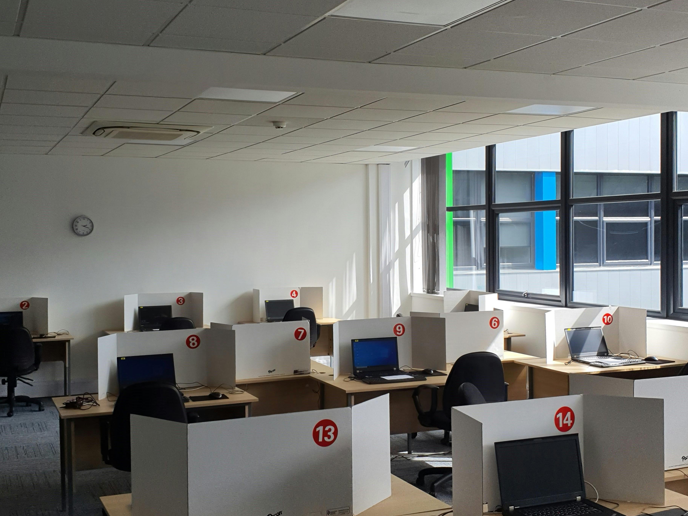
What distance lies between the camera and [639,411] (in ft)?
9.01

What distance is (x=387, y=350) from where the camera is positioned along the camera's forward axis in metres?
5.75

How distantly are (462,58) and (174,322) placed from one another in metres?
4.44

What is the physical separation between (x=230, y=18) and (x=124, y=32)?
1.95 feet

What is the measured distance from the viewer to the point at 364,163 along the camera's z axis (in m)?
9.55

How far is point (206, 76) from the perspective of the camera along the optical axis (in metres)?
3.94

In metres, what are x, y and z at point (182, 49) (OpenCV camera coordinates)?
(-0.88, -1.14, 3.86)

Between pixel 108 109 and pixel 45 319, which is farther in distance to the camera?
pixel 45 319

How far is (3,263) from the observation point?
7.81 metres

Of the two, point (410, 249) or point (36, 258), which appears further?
point (410, 249)

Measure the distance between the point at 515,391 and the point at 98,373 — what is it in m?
3.67

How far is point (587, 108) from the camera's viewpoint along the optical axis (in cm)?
535

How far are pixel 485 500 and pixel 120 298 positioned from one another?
657cm

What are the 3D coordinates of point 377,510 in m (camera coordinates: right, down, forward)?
(0.13, 0.98, 2.75)

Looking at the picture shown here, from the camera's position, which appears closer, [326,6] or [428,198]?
[326,6]

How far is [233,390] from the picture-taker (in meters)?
5.09

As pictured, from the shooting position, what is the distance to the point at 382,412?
2779mm

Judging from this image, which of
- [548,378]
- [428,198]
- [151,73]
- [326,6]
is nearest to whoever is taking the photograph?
[326,6]

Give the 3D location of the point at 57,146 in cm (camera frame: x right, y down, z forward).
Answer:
(-290, -113, 716)

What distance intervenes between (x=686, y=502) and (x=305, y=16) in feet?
8.71

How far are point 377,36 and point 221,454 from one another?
91.6 inches

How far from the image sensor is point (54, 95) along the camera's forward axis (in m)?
4.66

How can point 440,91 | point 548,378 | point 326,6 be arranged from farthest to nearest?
point 548,378
point 440,91
point 326,6
